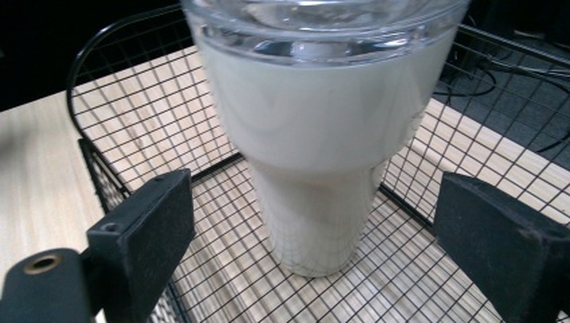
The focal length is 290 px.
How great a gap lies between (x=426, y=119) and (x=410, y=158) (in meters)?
0.070

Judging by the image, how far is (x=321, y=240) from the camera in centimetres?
17.5

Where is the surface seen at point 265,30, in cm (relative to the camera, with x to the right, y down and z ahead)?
(-0.6, -3.8, 8.4)

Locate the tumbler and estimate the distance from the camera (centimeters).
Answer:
(316,147), 10.3 centimeters

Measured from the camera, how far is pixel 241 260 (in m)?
0.246

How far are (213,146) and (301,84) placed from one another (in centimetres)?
27.0

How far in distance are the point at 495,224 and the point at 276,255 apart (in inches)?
7.29

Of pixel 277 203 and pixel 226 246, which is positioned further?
pixel 226 246

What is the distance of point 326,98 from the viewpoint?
8.9 centimetres

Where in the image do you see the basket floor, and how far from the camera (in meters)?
[416, 283], 0.225 meters

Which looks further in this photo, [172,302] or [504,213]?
[172,302]

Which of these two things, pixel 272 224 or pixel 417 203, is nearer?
pixel 272 224

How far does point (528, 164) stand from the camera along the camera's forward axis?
29.4 centimetres

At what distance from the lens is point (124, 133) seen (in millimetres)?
365

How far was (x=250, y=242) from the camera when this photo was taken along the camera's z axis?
0.843 ft

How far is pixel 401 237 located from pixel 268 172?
174mm

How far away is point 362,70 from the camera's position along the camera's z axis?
84 mm

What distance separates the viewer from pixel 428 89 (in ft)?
0.345

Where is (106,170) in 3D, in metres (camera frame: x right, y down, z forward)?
(-0.148, 0.008, 0.242)
